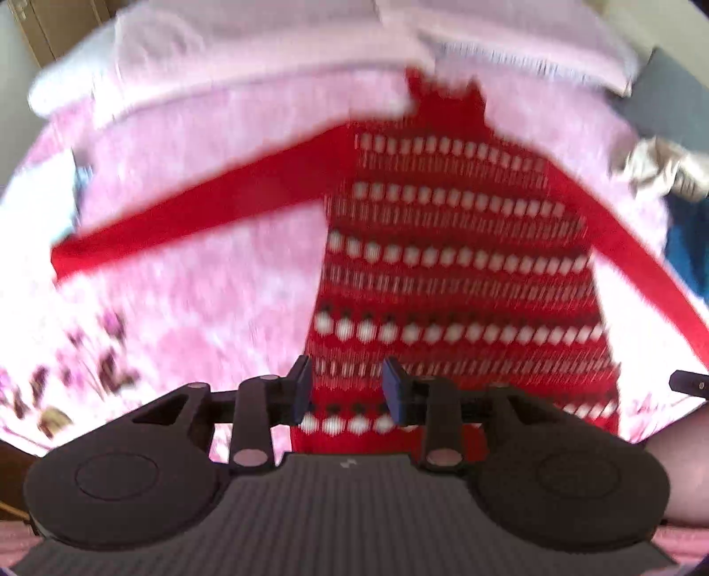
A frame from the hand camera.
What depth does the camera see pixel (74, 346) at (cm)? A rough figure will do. Approximately 31 centimeters.
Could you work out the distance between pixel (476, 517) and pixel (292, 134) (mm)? About 535 millimeters.
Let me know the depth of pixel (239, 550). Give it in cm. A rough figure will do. About 4 centimeters.
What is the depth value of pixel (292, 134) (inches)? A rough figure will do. About 19 inches.
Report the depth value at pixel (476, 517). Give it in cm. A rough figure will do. Approximately 4 centimeters.
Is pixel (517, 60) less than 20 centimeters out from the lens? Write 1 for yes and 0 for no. 0
